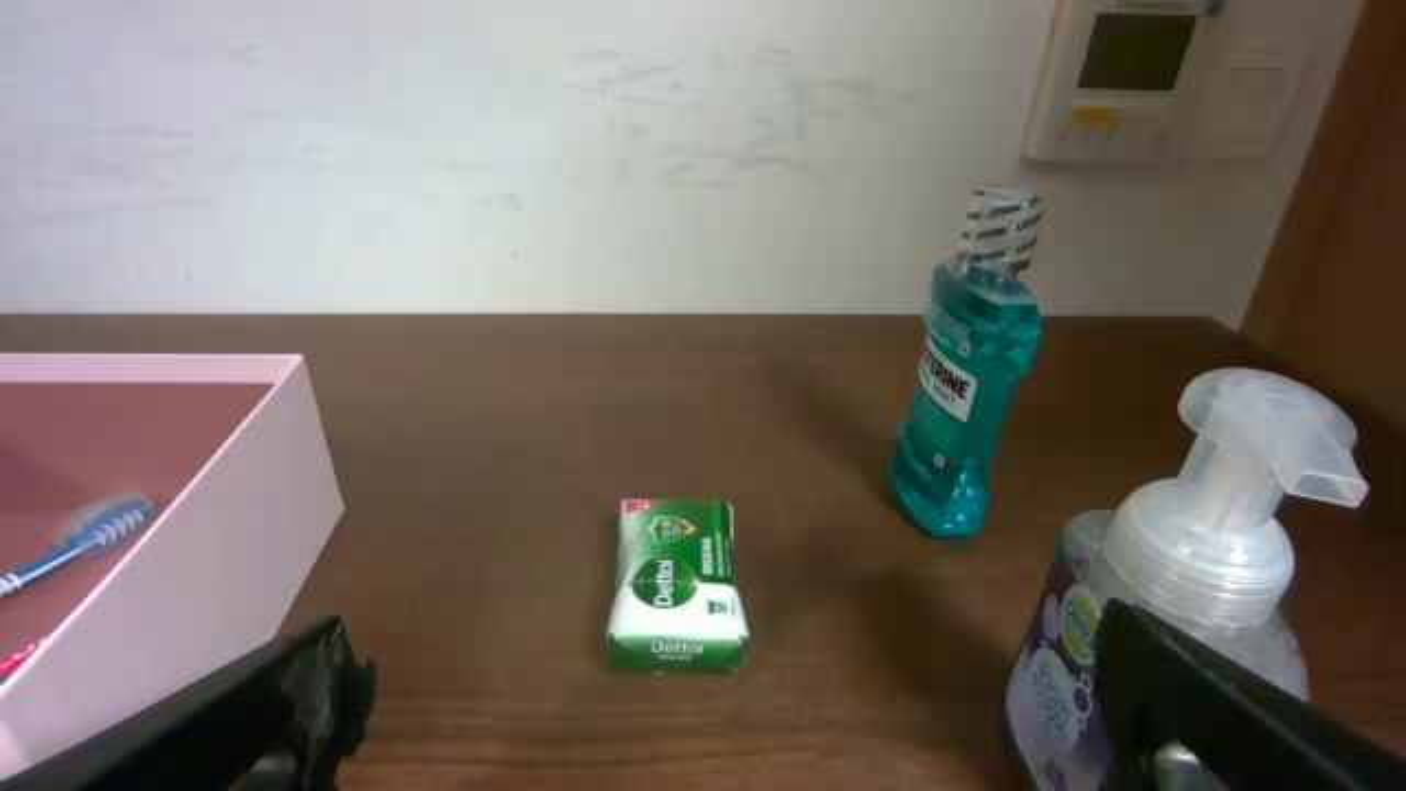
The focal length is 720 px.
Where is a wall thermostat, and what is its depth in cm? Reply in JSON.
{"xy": [1130, 58], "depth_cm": 55.1}
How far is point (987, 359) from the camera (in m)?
0.334
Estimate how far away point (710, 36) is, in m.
0.528
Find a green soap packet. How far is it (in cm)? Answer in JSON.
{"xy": [675, 633], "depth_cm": 28.4}
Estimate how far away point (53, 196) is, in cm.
54.2
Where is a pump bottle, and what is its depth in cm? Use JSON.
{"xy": [1189, 556], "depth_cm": 19.2}
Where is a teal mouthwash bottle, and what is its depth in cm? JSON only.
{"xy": [983, 321], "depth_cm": 32.8}
